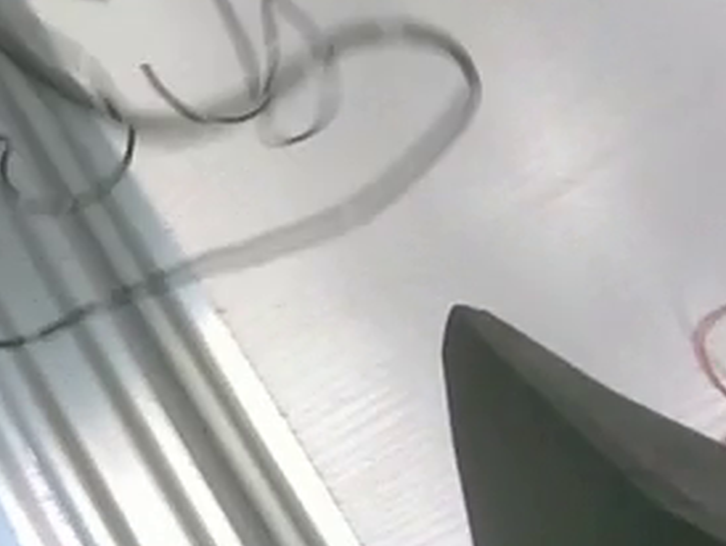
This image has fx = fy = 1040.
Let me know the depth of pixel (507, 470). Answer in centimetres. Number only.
12.8

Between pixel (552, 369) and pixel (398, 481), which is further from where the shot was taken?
pixel (398, 481)

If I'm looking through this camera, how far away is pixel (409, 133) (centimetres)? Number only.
37.7

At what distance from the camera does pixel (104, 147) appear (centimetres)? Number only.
40.7

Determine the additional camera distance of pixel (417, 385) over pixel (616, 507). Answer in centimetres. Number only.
28.7

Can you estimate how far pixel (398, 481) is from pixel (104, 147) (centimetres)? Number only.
17.1

